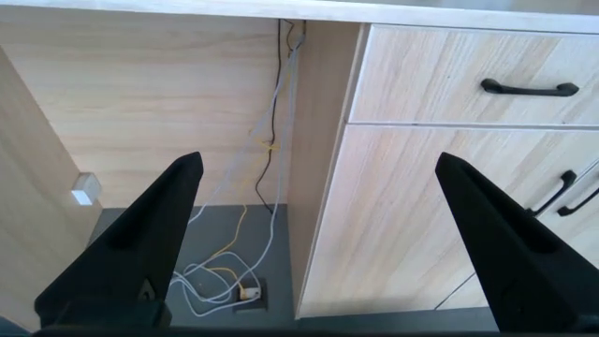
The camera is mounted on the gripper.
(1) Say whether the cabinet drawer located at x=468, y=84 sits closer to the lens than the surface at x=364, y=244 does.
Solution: Yes
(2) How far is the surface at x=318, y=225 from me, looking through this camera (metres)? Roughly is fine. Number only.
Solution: 0.59
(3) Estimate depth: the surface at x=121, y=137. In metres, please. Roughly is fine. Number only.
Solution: 1.02
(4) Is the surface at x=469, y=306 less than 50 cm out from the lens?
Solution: No
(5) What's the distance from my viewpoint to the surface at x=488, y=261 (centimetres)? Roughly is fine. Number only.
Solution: 10
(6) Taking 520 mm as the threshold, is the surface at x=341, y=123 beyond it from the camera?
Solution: No
